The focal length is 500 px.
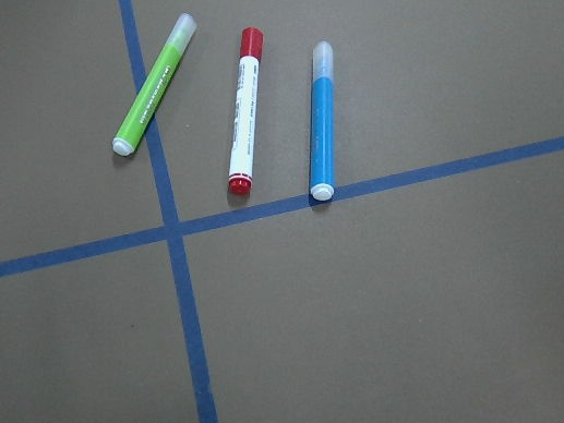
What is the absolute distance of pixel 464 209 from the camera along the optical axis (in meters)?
0.34

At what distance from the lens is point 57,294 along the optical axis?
0.994ft

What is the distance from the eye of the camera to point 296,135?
366 mm

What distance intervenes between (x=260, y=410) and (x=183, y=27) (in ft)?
0.96

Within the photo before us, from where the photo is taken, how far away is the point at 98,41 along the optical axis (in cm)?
40.4

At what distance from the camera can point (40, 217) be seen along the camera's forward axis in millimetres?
328

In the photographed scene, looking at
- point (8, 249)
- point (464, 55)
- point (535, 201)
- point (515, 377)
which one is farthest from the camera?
point (464, 55)

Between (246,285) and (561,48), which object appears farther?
(561,48)

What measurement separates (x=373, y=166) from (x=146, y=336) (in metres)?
0.19

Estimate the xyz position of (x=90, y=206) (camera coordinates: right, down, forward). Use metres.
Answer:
(-0.129, -0.003, 0.333)

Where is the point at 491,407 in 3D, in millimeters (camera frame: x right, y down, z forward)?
(116, 109, 281)

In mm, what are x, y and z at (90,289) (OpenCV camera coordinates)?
(-119, 48, 306)

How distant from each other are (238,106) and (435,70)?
0.519 feet

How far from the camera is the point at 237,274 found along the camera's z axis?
0.31m

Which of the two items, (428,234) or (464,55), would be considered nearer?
(428,234)

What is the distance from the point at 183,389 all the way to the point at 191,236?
9.6 centimetres

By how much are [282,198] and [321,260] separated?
51 mm

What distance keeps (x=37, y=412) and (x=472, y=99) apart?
0.36m

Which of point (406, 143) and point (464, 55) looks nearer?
point (406, 143)

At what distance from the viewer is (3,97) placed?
37.4cm

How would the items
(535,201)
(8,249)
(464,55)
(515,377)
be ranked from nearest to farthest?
(515,377), (8,249), (535,201), (464,55)

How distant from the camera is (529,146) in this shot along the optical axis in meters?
0.37

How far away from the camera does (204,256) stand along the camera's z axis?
31.8 centimetres
